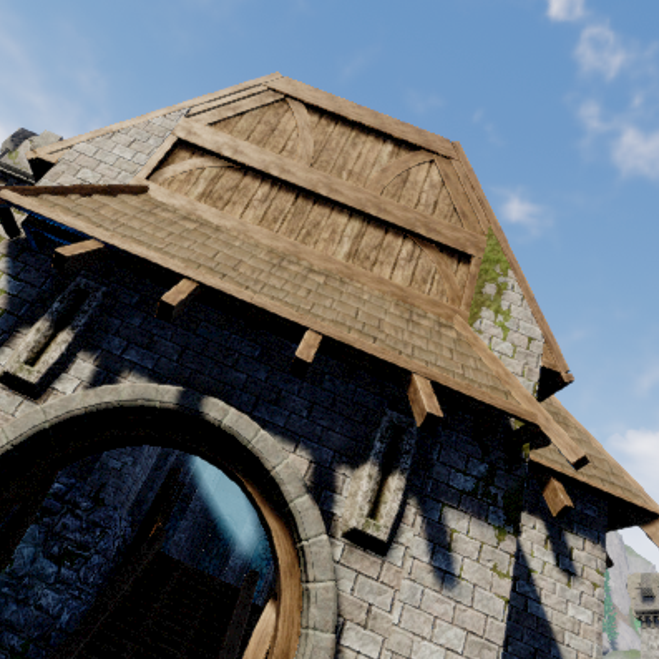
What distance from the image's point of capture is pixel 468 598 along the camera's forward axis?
5094mm

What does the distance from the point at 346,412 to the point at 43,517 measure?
9.42m

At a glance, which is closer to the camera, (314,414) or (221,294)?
(221,294)

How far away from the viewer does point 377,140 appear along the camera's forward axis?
25.3ft

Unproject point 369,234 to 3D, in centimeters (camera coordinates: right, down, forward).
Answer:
(51, -127, 686)

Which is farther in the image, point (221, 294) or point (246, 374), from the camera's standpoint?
point (246, 374)

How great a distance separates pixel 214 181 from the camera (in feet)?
22.2

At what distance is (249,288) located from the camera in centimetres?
537

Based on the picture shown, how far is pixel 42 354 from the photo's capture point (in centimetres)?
525

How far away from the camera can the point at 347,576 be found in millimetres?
5011

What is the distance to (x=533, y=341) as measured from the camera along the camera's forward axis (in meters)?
6.48

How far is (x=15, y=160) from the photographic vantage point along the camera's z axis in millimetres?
33891

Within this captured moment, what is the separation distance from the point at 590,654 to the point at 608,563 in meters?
1.99

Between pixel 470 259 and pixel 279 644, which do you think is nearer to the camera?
pixel 279 644

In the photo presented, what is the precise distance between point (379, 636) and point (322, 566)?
77cm

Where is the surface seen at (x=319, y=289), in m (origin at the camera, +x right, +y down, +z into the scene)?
(-0.12, -0.47, 5.86)

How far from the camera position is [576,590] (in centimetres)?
839

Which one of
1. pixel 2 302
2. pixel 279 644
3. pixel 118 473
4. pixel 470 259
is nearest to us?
pixel 279 644

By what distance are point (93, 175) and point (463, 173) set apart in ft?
16.6

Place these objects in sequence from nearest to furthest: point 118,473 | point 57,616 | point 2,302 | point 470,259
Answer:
point 2,302 → point 470,259 → point 57,616 → point 118,473

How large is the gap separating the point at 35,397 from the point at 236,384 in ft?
6.30

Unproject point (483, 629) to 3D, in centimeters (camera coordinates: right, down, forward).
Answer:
(133, 257, 501)

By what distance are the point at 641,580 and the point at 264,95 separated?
2217 inches
